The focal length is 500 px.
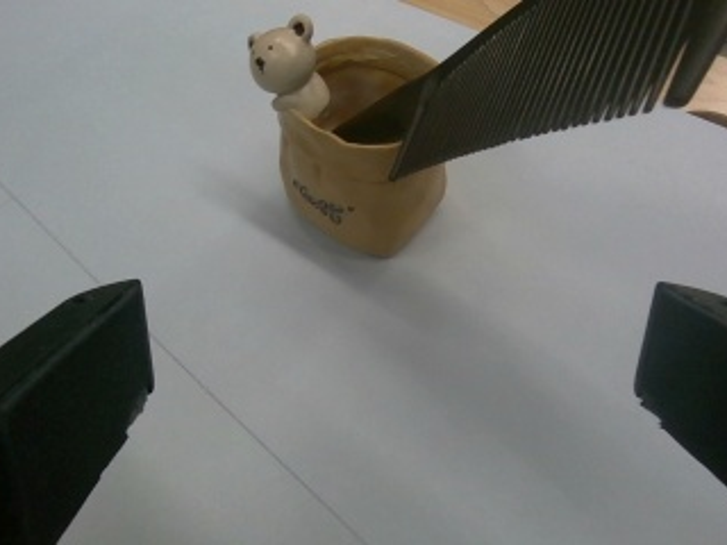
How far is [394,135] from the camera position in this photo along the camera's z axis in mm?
215

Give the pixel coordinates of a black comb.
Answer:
(548,76)

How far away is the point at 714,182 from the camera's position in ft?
0.887

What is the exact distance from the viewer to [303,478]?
0.200 meters

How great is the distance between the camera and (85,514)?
0.194 m

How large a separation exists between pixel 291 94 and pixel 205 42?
0.699 feet

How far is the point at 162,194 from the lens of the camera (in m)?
0.285

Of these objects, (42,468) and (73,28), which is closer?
(42,468)

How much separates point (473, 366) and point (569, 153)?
146mm

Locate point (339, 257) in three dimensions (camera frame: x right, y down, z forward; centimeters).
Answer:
(-1.3, -0.8, 25.6)

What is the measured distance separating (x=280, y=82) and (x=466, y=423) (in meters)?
0.159

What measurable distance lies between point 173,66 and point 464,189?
0.231 metres

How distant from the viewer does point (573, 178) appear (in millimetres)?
277

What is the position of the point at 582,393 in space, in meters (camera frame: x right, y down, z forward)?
(0.093, 0.052, 0.213)

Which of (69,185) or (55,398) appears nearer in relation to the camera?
(55,398)

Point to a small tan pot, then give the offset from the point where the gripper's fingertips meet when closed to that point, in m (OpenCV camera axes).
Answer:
[362, 171], offset (-0.006, -0.047, 0.087)

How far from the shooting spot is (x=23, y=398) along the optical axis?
0.057 meters

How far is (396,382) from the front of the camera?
0.219 meters
